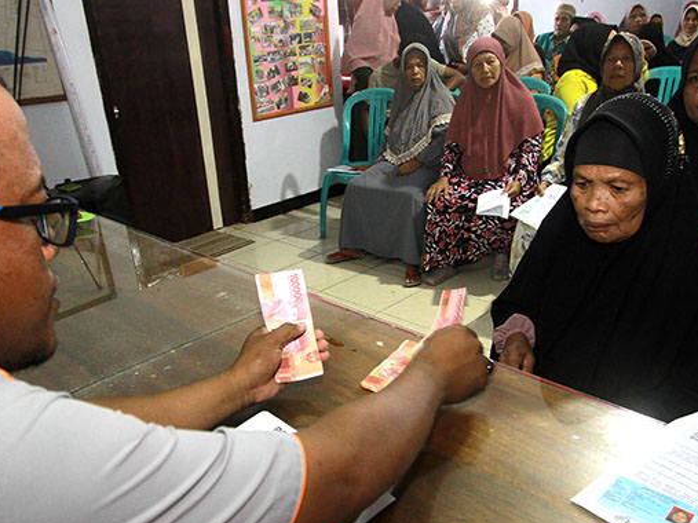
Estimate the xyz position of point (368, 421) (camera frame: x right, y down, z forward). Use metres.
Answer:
(0.02, 0.20, 0.71)

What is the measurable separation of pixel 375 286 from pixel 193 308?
91.4 inches

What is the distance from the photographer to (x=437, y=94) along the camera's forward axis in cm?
424

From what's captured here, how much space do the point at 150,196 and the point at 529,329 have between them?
334cm

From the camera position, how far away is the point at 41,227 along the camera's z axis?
0.63m

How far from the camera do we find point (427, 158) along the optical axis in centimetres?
416

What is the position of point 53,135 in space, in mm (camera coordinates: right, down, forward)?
(-1850, -781, 3504)

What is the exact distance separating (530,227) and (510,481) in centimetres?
221

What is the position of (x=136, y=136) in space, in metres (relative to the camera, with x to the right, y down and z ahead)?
(-1.52, -0.88, 4.06)

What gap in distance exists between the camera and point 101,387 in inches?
44.6

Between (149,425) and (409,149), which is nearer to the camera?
(149,425)

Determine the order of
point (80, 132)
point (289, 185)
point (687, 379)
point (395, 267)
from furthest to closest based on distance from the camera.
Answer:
1. point (289, 185)
2. point (395, 267)
3. point (80, 132)
4. point (687, 379)

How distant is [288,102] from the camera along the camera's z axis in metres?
4.97

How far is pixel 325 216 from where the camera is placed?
182 inches

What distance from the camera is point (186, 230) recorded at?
14.9 ft

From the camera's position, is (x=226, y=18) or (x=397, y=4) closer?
(x=226, y=18)

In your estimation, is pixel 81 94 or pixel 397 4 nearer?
pixel 81 94

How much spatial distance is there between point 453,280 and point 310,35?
8.27ft

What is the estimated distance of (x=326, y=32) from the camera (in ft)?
16.7

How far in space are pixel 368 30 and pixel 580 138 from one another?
15.0 feet

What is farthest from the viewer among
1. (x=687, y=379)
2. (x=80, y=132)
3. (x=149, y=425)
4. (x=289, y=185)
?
(x=289, y=185)

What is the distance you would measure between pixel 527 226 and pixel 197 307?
196 centimetres

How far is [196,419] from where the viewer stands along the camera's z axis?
95 centimetres
